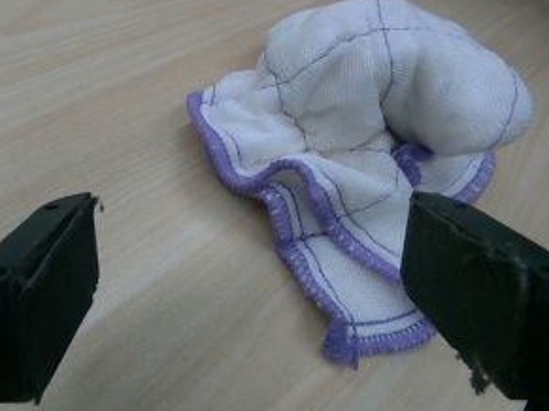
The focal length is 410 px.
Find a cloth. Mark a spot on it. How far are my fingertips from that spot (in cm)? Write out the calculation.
Where the fingertips would meet: pixel (253, 212), depth ≈ 11.4 cm
Cloth: pixel (376, 108), depth ≈ 14.3 cm
Ahead = object depth - fingertip depth = 14.3 - 11.4 = 2.9 cm
Right of the fingertips ≈ 4.5 cm
Down from the fingertips ≈ -3.4 cm
Distance = √(ahead² + right² + down²) = √(2.9² + 4.5² + (-3.4)²) = 6.3 cm
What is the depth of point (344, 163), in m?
0.156
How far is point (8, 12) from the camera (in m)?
0.189
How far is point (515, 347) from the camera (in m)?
0.062
